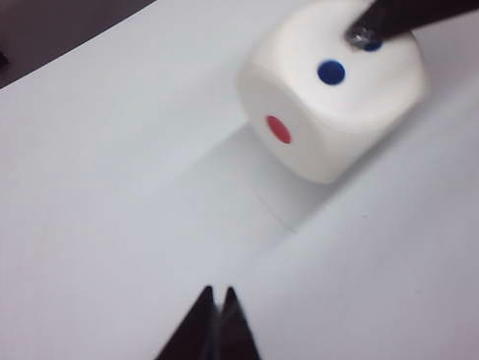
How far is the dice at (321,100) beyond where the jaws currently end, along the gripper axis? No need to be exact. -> Roughly 14 centimeters.
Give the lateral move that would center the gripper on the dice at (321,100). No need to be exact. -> Maybe 4 centimeters to the right.
